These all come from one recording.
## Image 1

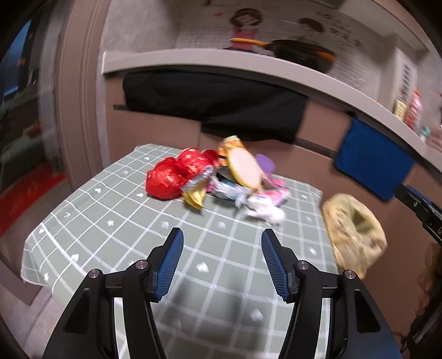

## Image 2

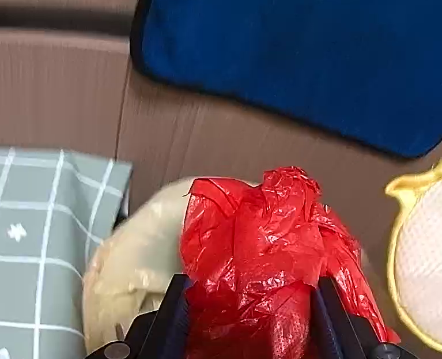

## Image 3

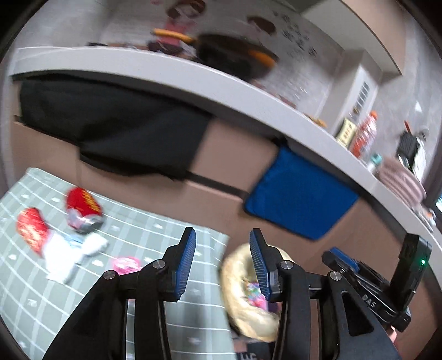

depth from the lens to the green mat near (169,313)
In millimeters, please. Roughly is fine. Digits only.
218
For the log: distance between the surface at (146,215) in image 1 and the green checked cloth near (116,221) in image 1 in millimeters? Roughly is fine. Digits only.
60
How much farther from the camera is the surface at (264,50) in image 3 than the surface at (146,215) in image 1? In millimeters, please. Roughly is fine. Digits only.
64
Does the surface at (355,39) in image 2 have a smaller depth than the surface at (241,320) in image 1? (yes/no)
No.
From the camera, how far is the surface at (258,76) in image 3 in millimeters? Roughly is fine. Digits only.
496
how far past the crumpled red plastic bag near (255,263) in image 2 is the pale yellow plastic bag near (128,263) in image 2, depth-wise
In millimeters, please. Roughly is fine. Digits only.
104
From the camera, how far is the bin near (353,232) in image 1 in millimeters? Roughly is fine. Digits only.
303
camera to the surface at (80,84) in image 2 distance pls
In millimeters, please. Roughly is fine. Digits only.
265
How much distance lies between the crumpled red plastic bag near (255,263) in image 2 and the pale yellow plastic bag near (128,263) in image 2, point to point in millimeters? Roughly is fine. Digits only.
128
